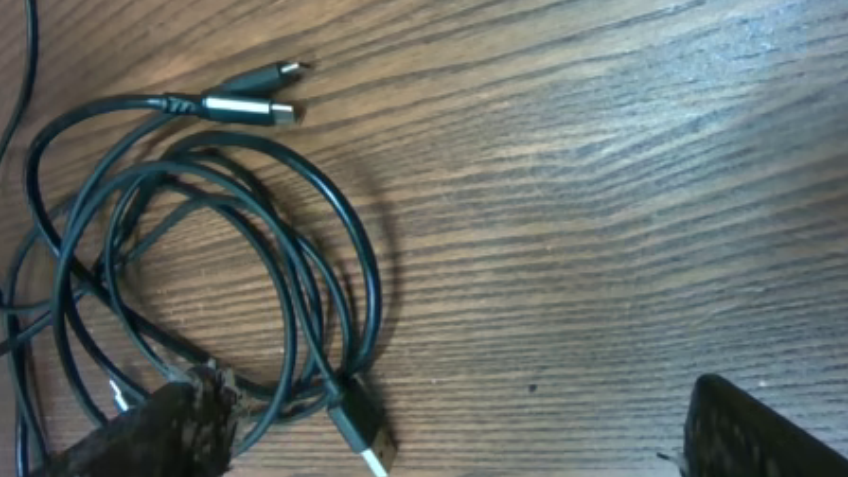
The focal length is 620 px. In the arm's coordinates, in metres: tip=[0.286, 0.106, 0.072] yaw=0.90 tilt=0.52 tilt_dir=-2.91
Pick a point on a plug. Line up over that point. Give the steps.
Plug: pixel (356, 415)
Spot straight below the gripper: (592, 274)
Offset right in the image ≈ -0.074 m
Offset up in the image ≈ -0.053 m
Image right, in the arm's axes = (cos(yaw), sin(yaw)) = (cos(0.90), sin(0.90)) = (0.622, 0.783)
Image up, in the arm's axes = (-sin(yaw), cos(yaw)) = (-0.783, 0.622)
Move = offset right · image right + offset up · image up = -0.074 · (0.622, 0.783) + (-0.053) · (-0.783, 0.622) = (-0.005, -0.091) m
Target = tip + move = (0.286, 0.106) + (-0.005, -0.091) = (0.281, 0.015) m
Distance to move = √((-0.005)² + (-0.091)²) = 0.091 m
Lined up before the move (within 0.02 m)? 0.091 ≥ 0.02, so no
